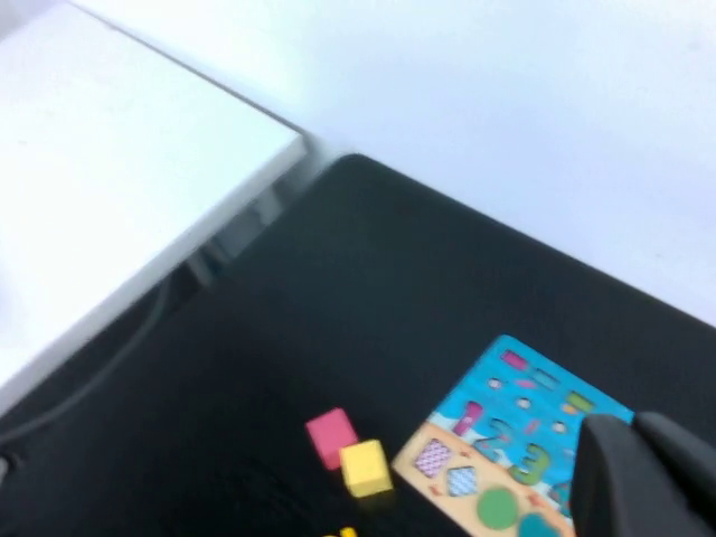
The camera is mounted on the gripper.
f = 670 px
Q: depth check: the point at column 432, row 250 vs the point at column 695, row 188, which is farther
Options: the point at column 432, row 250 | the point at column 695, row 188
A: the point at column 432, row 250
Q: Which is the closer of the two, the point at column 680, row 453 or the point at column 628, row 284?
Options: the point at column 680, row 453 | the point at column 628, row 284
A: the point at column 680, row 453
Q: What's the 3D distance the point at column 695, row 188 to the point at column 356, row 286?
Options: 58.9 cm | 18.5 cm | 33.0 cm
A: 33.0 cm
